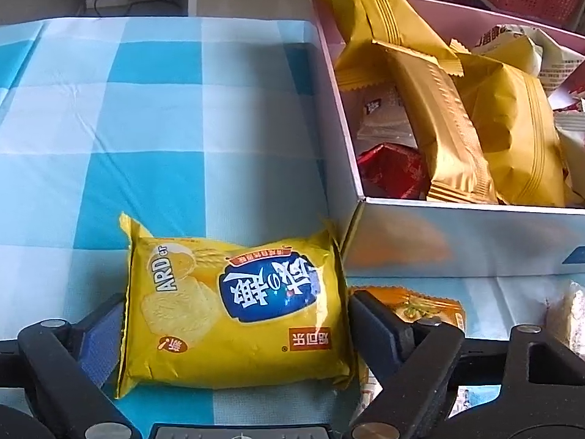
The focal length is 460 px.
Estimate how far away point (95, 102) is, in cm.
24.0
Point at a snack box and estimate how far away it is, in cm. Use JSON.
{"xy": [387, 238], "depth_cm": 16.1}
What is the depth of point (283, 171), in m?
0.22
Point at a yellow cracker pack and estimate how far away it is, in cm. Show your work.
Pixel: (217, 316)
Edge pixels: (126, 306), (345, 309)
Size in the image = sqrt((345 - 126)**2 + (309 - 306)**2) = 219 px
True size ~ 6.6 cm
Depth = focal length * true size / size in the image = 460 * 6.6 / 219 = 13.9 cm
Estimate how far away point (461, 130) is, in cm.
17.4
